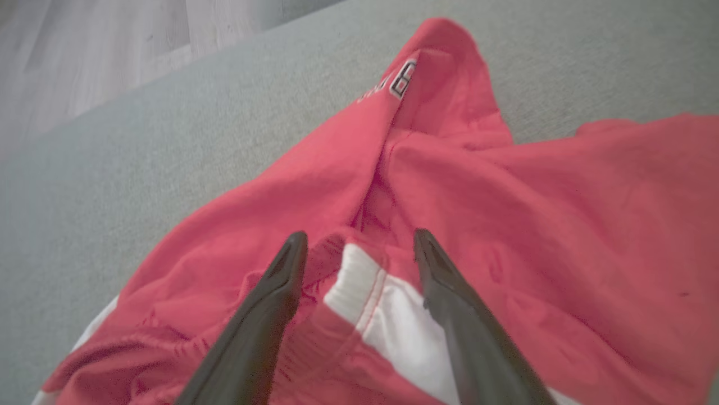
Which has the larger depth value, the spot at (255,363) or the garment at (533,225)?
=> the garment at (533,225)
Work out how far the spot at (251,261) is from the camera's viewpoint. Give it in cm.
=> 13.6 cm
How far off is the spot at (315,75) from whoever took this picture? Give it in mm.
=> 209 mm
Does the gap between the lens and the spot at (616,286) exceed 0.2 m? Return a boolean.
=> false
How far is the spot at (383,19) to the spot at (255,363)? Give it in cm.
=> 26.4 cm
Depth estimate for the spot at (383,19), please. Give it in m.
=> 0.229 m
